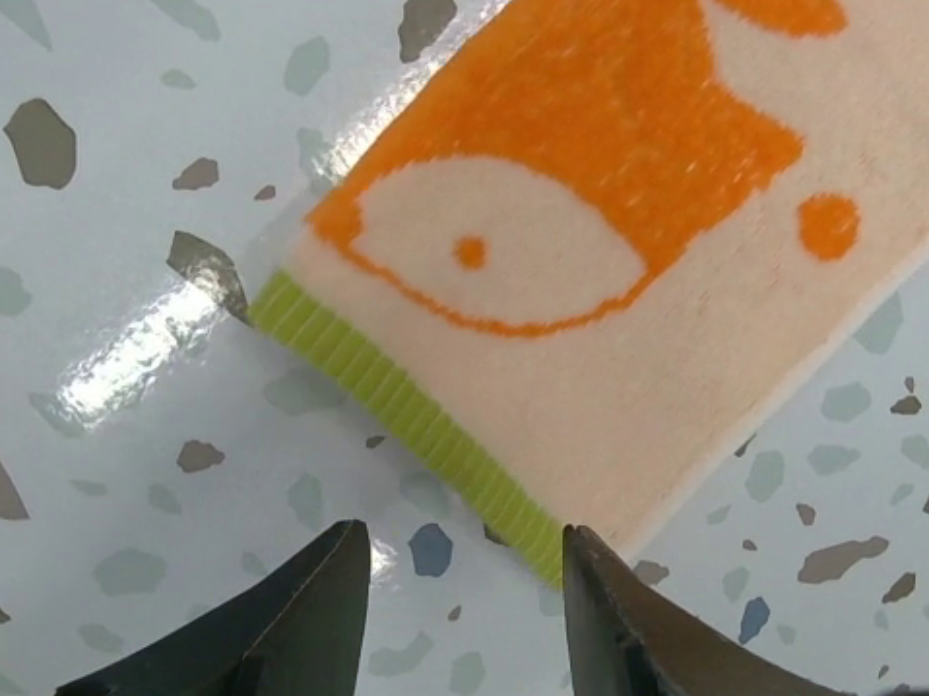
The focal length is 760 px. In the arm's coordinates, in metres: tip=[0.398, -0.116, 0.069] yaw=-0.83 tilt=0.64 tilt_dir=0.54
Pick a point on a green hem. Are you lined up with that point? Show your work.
Green hem: at (288, 315)
Going straight down, the gripper lands at: (443, 467)
Error right in the picture ≈ -0.037 m
Error up in the picture ≈ 0.039 m
Picture right, in the arm's axes = (cos(yaw), sin(yaw)) = (cos(-0.83), sin(-0.83)) = (0.675, -0.738)
Picture up, in the arm's axes = (-sin(yaw), cos(yaw)) = (0.738, 0.675)
Move = error right * picture right + error up * picture up = -0.037 * (0.675, -0.738) + 0.039 * (0.738, 0.675) = (0.004, 0.054) m
Target = tip + move = (0.398, -0.116) + (0.004, 0.054) = (0.402, -0.062) m
Distance to move = sqrt(0.004^2 + 0.054^2) = 0.054 m
Lined up (within 0.02 m)? 0.054 >= 0.02, so no
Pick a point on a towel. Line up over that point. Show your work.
Towel: at (697, 150)
Going straight down, the gripper lands at: (443, 467)
Error right in the picture ≈ 0.064 m
Error up in the picture ≈ 0.079 m
Picture right, in the arm's axes = (cos(yaw), sin(yaw)) = (cos(-0.83), sin(-0.83)) = (0.675, -0.738)
Picture up, in the arm's axes = (-sin(yaw), cos(yaw)) = (0.738, 0.675)
Move = error right * picture right + error up * picture up = 0.064 * (0.675, -0.738) + 0.079 * (0.738, 0.675) = (0.102, 0.006) m
Target = tip + move = (0.398, -0.116) + (0.102, 0.006) = (0.500, -0.110) m
Distance to move = sqrt(0.102^2 + 0.006^2) = 0.102 m
Already lined up (within 0.02 m)? 0.102 >= 0.02, so no
